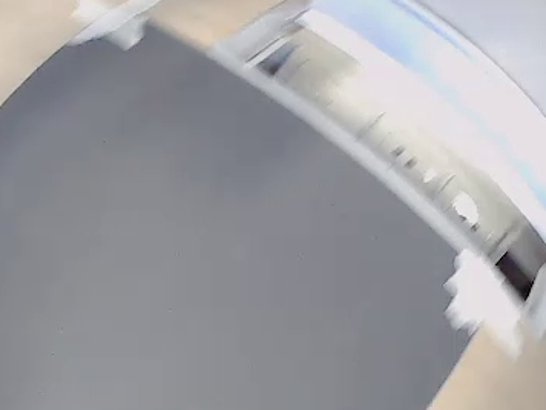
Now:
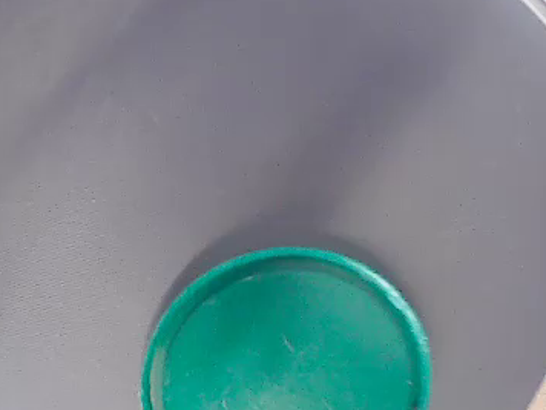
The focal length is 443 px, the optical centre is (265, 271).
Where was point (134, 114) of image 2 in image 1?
[91, 365]
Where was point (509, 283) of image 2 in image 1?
out of view
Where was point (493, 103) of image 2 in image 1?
[308, 351]
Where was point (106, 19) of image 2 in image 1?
[70, 293]
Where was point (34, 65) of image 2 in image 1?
[34, 313]
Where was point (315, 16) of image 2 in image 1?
[186, 305]
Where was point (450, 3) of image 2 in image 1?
[300, 261]
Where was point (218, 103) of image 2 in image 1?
[131, 366]
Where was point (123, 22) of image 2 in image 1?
[80, 299]
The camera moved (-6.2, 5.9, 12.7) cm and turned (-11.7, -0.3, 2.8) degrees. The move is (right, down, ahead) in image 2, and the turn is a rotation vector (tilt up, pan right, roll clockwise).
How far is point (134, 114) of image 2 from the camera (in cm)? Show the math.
Match in image 1: (91, 365)
Lens distortion: too large to triangulate
Depth by eye ~ 11.7 cm
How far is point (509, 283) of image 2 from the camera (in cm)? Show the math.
Match in image 1: out of view, so can't triangulate
Depth by eye ~ 13.3 cm
